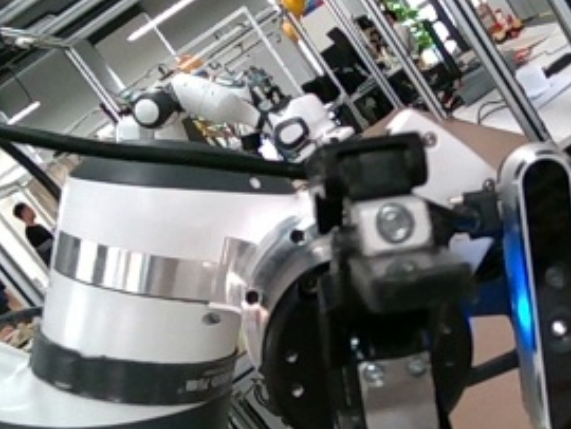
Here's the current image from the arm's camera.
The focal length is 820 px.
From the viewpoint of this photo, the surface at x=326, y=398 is 30.1 centimeters away.
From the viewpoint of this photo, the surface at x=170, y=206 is 34.2 centimeters away.
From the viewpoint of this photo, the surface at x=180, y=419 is 37.0 centimeters away.
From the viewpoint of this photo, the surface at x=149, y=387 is 36.1 centimeters away.
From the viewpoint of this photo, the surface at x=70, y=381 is 36.7 centimeters away.
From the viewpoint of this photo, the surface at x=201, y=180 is 34.3 centimeters away.
